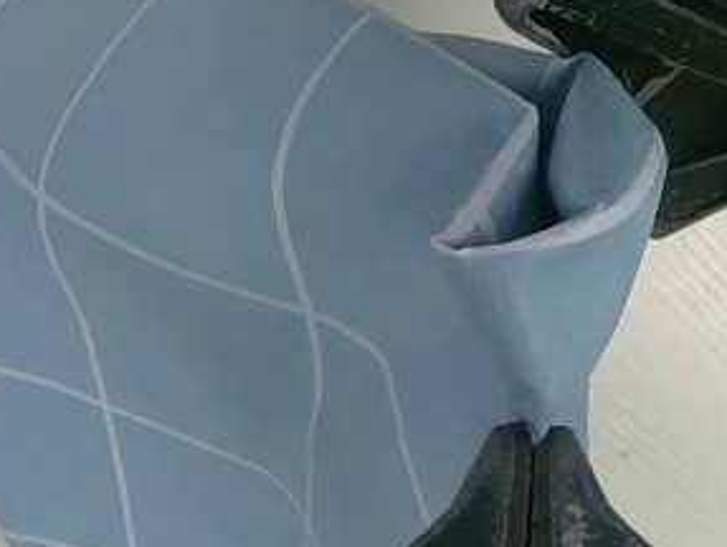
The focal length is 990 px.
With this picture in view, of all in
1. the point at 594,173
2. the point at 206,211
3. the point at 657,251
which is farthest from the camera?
the point at 657,251

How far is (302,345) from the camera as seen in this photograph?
0.34 m

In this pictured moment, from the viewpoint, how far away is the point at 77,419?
37.6 centimetres

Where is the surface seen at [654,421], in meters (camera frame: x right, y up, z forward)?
(0.122, -0.062, 0.401)

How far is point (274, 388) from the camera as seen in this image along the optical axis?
0.35 meters

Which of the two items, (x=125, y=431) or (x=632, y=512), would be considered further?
(x=632, y=512)

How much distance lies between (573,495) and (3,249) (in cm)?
30.7

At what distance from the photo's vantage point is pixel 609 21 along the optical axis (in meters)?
0.15

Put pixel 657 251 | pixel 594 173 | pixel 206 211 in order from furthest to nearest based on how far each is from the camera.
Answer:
pixel 657 251 > pixel 206 211 > pixel 594 173

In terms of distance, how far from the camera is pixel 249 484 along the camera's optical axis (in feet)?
1.18

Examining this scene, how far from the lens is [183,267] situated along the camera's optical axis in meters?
0.35

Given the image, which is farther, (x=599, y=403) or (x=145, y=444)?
(x=599, y=403)

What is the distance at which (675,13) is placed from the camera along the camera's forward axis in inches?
5.95

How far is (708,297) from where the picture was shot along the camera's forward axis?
39.6 centimetres

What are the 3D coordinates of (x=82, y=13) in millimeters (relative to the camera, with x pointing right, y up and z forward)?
(-96, 90, 370)

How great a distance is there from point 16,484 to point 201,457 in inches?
2.89

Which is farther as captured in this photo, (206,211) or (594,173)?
(206,211)

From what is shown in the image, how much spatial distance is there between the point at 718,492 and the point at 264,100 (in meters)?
0.25

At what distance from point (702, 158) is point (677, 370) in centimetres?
20.8

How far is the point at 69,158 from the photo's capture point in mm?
368

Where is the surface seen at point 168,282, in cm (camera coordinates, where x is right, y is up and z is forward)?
(-6.6, -0.3, 35.9)

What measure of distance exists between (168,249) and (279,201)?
0.05 meters

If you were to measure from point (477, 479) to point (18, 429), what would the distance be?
0.993ft
